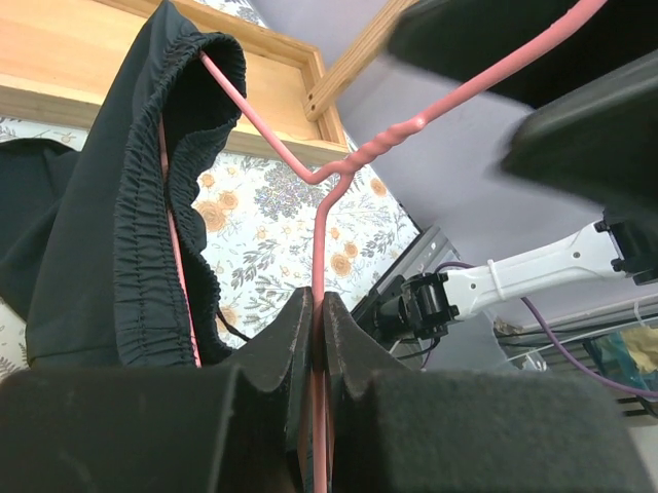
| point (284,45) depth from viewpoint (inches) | 28.4 |
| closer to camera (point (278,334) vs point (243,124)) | point (278,334) |
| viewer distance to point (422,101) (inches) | 28.8 |
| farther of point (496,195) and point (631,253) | point (496,195) |
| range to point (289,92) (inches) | 28.9 |
